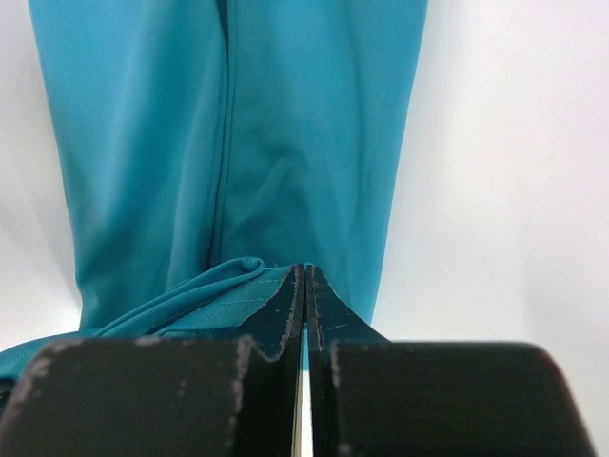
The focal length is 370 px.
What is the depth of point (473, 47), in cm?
19.0
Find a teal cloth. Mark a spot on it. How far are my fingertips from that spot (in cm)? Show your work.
Where the fingertips would meet: pixel (302, 269), depth: about 14.9 cm
Teal cloth: pixel (229, 130), depth: about 20.8 cm
Ahead = object depth - fingertip depth = 20.8 - 14.9 = 5.9 cm
Right of the fingertips: about -4.1 cm
Down from the fingertips: about -7.1 cm
Total distance = sqrt(ahead^2 + right^2 + down^2) = sqrt(5.9^2 + (-4.1)^2 + (-7.1)^2) = 10.1 cm
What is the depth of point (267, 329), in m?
0.08
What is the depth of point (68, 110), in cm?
21.7
